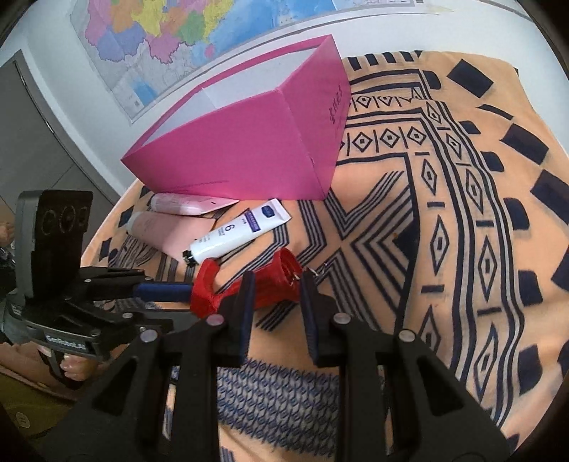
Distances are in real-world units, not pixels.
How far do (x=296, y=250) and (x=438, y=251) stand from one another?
4.16 inches

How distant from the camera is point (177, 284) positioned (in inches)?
6.65

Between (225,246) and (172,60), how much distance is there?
1.680ft

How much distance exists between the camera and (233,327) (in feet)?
0.25

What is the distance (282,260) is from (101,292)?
0.16 m

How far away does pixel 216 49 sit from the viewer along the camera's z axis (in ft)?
1.12

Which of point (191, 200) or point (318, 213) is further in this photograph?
point (191, 200)

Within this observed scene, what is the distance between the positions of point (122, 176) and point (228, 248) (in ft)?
4.28

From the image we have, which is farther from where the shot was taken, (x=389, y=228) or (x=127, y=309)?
(x=389, y=228)

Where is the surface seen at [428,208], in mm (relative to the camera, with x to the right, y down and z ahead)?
(115, -11, 135)

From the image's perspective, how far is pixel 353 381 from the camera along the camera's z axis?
4.7 centimetres

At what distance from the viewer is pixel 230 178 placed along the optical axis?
212mm

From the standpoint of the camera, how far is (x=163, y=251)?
8.85 inches

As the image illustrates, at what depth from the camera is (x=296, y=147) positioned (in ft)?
0.49

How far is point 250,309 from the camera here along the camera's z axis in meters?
0.09

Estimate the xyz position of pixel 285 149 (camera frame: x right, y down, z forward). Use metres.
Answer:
(0.007, -0.055, 0.155)

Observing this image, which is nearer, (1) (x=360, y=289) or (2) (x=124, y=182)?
(1) (x=360, y=289)

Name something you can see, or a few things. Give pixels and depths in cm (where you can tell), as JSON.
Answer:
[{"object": "tabletop", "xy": [391, 249], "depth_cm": 13.3}, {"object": "blanket", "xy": [445, 213], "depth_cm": 12.6}, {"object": "pink box", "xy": [249, 149], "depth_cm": 16.8}, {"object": "red hammer", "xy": [274, 281], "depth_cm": 12.7}, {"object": "wall map", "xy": [160, 36]}]
